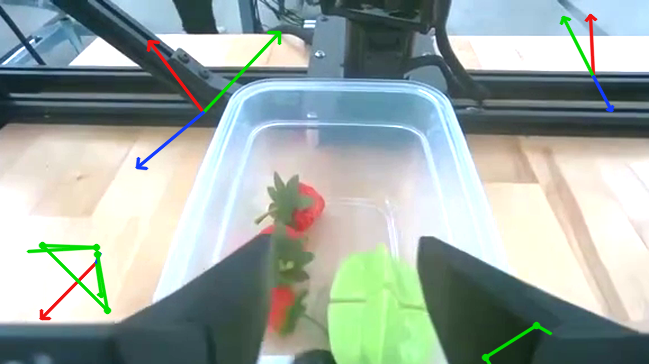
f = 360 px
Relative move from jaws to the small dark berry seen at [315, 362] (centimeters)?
0.9 left, 7.8 down, 3.9 forward
